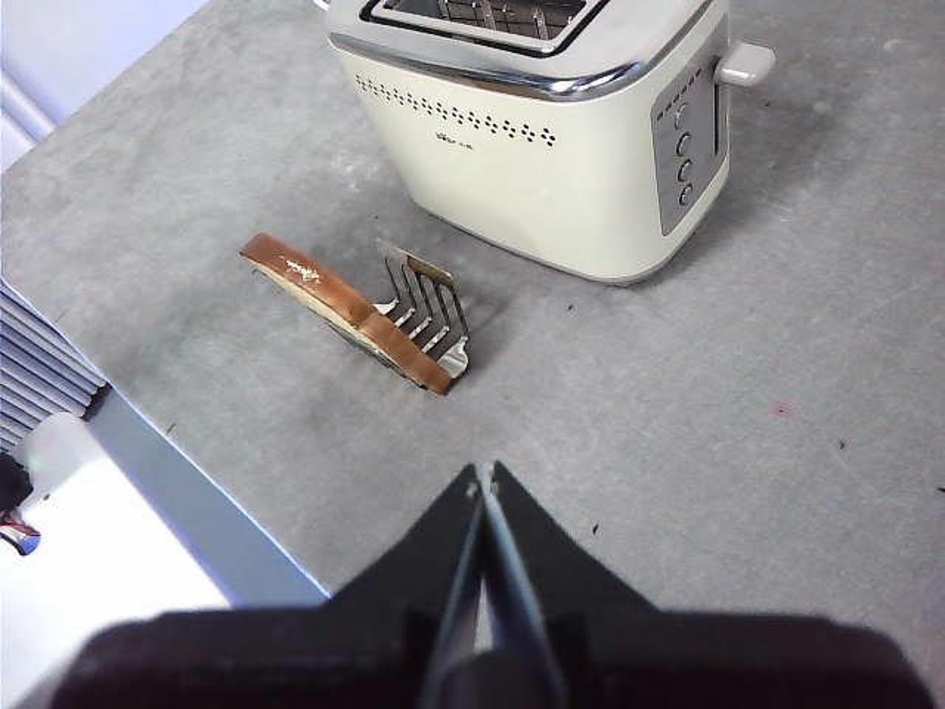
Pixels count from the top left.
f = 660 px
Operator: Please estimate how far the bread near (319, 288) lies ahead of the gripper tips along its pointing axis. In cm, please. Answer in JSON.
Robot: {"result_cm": 25.9}
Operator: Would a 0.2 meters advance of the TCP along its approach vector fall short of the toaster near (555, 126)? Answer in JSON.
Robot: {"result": true}
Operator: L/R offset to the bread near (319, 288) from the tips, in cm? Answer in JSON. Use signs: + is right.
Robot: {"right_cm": -9.3}
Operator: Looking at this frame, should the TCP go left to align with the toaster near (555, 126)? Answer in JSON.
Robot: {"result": false}
